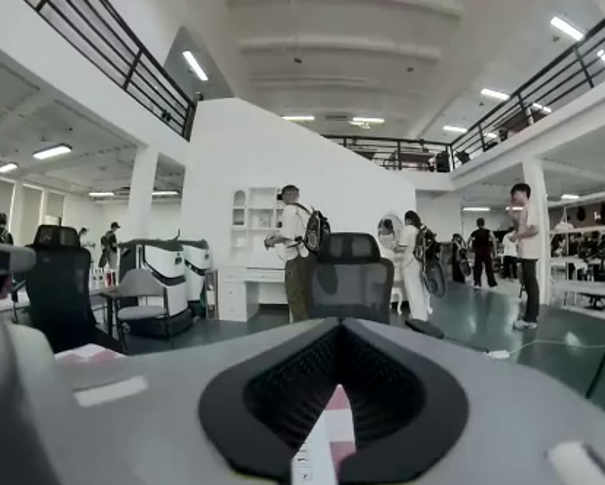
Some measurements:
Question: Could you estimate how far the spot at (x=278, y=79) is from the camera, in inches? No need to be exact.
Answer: 238 inches

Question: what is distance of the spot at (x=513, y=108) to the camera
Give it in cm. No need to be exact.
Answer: 241 centimetres

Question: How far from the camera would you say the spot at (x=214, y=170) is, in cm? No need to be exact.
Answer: 359 centimetres

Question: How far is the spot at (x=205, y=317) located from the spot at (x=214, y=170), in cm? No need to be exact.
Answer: 232 centimetres

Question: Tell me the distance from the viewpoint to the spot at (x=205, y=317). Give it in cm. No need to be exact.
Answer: 310 centimetres

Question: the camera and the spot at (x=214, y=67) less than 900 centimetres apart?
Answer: yes

